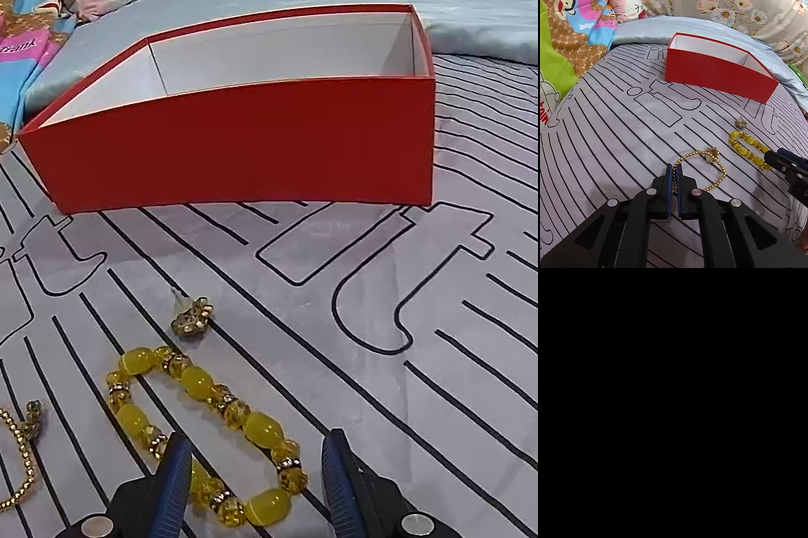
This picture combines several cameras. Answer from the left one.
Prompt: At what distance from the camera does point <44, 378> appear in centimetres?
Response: Point <44, 378> lies at roughly 16.9 centimetres from the camera.

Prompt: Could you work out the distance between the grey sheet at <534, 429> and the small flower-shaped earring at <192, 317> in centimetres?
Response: The direct distance between the grey sheet at <534, 429> and the small flower-shaped earring at <192, 317> works out to 13.6 centimetres.

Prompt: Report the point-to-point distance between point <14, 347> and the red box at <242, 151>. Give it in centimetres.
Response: A straight line from point <14, 347> to the red box at <242, 151> would be 14.9 centimetres long.

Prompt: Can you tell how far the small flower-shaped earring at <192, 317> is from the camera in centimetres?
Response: The depth of the small flower-shaped earring at <192, 317> is 17.2 centimetres.

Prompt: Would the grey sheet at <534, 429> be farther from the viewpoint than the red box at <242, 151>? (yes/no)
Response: No.

